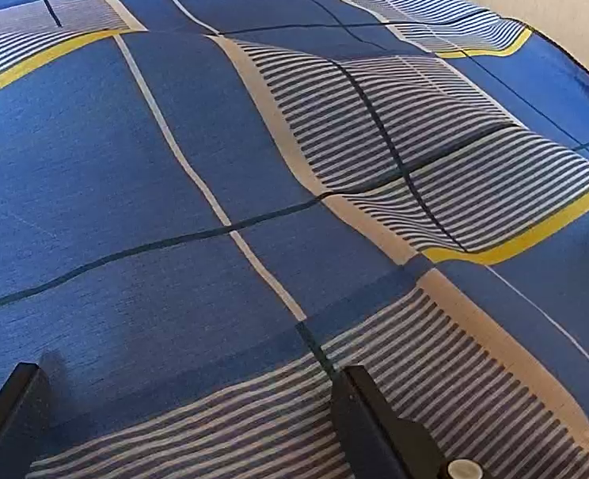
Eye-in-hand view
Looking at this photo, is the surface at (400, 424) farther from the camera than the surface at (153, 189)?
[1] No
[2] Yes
[1]
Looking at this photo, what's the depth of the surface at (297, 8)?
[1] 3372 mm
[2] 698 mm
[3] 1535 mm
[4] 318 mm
[4]
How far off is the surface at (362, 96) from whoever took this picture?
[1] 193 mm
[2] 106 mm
[1]
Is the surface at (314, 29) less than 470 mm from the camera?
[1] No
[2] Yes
[2]
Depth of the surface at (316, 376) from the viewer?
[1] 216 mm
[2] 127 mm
[2]
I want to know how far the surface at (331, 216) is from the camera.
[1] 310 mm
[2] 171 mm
[2]
